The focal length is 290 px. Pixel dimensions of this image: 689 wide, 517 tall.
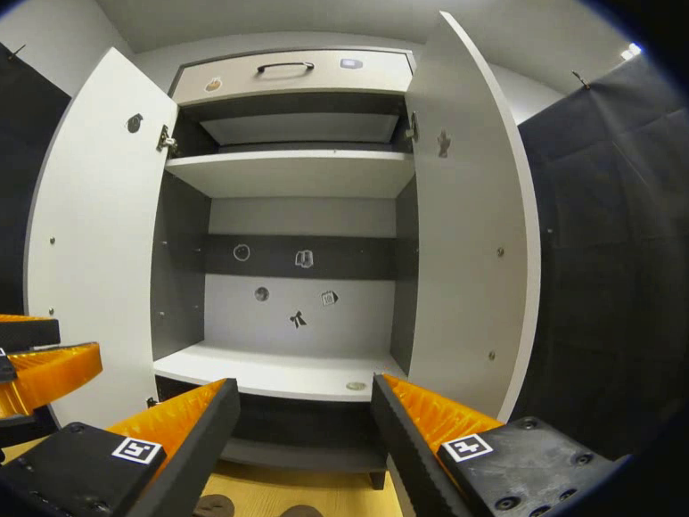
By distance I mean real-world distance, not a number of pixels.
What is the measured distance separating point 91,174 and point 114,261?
158mm

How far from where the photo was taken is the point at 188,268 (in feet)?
1.942

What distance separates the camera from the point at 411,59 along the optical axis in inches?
19.14

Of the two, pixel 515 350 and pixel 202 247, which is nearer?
pixel 515 350

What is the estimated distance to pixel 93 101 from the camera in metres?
0.220

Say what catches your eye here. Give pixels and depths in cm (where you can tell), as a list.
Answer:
- wood floor [352,511]
- shoe cabinet [299,221]: 71.5 cm
- open cabinet [285,373]: 50.9 cm

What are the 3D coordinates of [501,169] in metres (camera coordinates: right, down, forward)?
(0.141, -0.086, 0.213)

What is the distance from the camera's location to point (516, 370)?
176 mm

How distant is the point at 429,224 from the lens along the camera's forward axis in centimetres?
41.4

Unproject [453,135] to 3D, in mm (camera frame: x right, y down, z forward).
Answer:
(139, -167, 303)

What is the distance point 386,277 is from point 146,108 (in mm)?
684

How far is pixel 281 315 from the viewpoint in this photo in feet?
2.248

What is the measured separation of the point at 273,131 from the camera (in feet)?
2.161

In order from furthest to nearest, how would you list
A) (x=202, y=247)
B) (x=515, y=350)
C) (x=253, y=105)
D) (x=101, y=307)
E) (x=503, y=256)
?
1. (x=202, y=247)
2. (x=253, y=105)
3. (x=101, y=307)
4. (x=503, y=256)
5. (x=515, y=350)

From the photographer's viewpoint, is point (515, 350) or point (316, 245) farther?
point (316, 245)

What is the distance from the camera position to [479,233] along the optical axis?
0.262 metres

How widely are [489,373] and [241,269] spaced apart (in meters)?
0.627

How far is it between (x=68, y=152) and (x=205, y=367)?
48.7 centimetres
